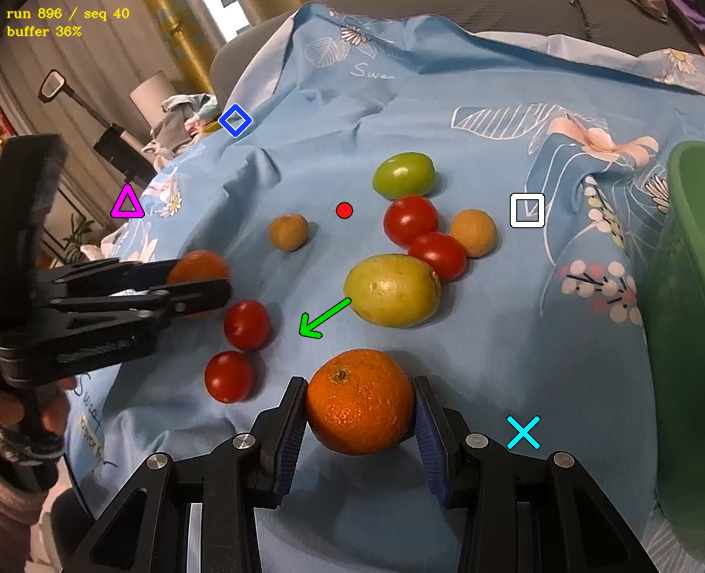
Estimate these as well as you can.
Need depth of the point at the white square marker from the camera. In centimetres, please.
About 16.2 centimeters.

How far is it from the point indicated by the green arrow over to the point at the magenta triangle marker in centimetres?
About 205.6 centimeters.

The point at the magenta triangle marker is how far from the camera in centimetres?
About 150.5 centimeters.

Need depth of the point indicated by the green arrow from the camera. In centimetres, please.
About 16.4 centimeters.

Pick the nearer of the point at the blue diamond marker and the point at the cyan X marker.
The point at the cyan X marker.

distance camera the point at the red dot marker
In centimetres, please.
About 21.7 centimeters.

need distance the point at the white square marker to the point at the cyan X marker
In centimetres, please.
About 13.4 centimeters.

